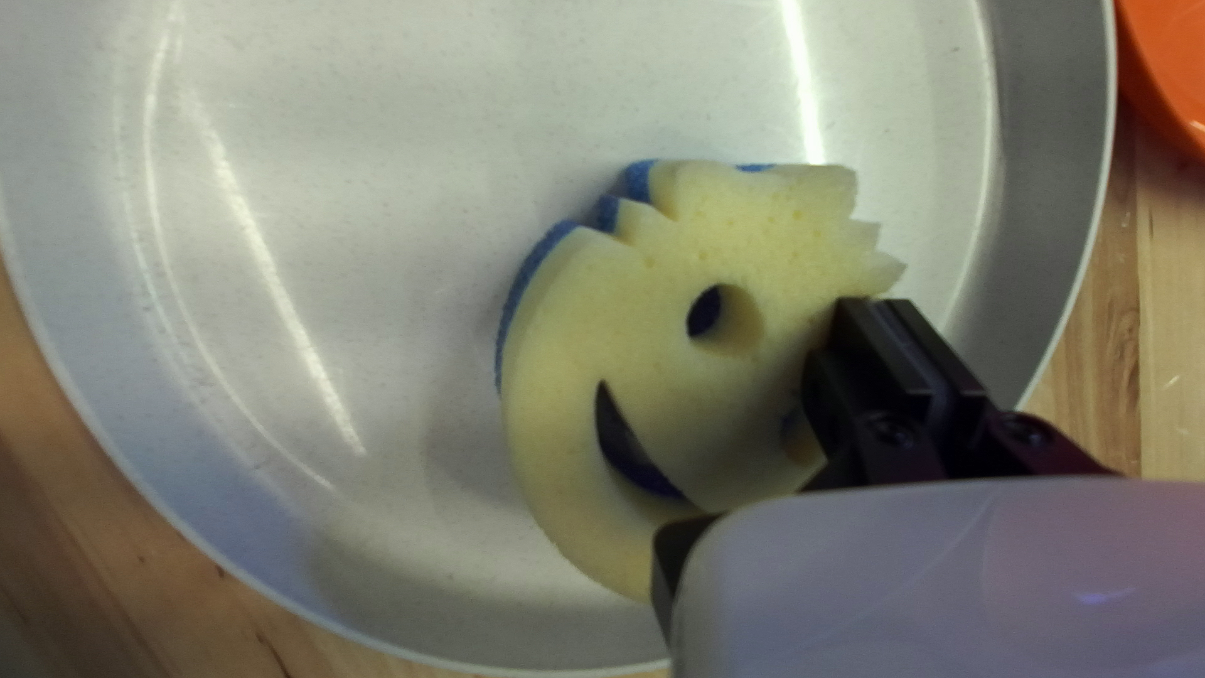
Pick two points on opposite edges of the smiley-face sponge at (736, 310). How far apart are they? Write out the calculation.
True span ~ 9.1 cm
Edges: (516, 473), (857, 221)
Span in the image = sqrt((857 - 516)**2 + (473 - 221)**2) = 424 px
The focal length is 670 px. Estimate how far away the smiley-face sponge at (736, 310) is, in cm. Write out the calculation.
Distance = focal length * true span / span in the image = 670 * 9.1 / 424 = 14.4 cm
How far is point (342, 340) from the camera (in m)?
0.162
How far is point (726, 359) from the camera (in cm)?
14.6
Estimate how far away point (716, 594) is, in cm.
7.0
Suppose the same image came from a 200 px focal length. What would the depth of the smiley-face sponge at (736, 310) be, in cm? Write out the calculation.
Distance = focal length * true span / span in the image = 200 * 9.1 / 424 = 4.3 cm
